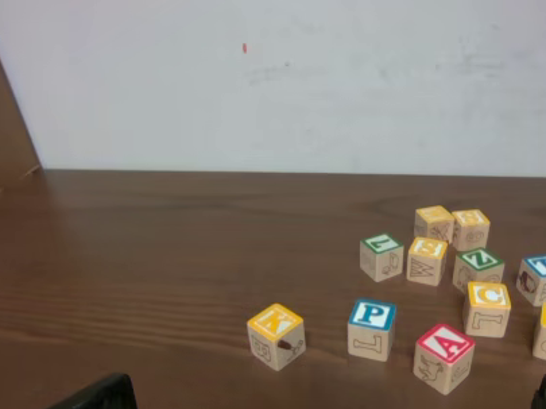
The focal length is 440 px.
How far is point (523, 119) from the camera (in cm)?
56.0
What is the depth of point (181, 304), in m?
0.387
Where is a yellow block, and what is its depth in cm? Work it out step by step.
Pixel: (275, 321)
Edge pixels: (260, 332), (290, 310)
Size in pixels = √((290 - 260)² + (332 - 310)²) = 37 px
Actual size ≈ 2.8 cm
Depth = focal length × actual size / size in pixels = 440 × 2.8 / 37 = 33.3 cm
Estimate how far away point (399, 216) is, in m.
0.511
